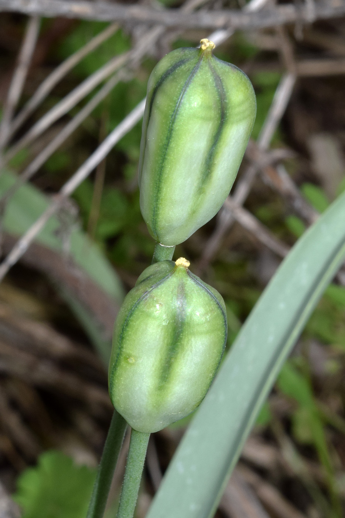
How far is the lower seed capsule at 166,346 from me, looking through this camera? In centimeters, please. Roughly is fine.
11 cm
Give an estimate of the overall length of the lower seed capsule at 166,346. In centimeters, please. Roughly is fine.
2 cm
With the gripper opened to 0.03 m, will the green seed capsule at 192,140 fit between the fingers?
yes
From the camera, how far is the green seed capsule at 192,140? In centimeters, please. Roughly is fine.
12 cm
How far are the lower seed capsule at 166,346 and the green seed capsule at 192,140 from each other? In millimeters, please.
27 mm
